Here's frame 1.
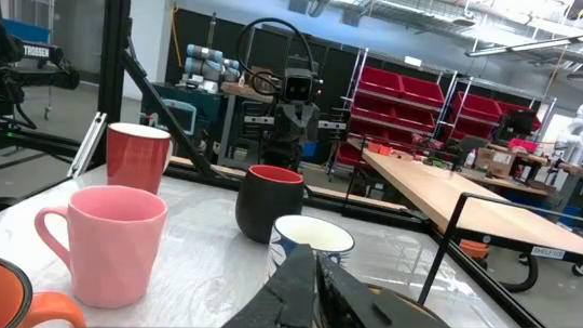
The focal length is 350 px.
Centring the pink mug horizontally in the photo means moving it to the right.
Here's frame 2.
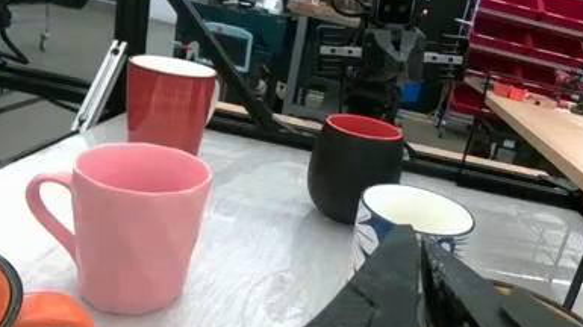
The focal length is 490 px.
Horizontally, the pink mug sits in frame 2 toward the left.
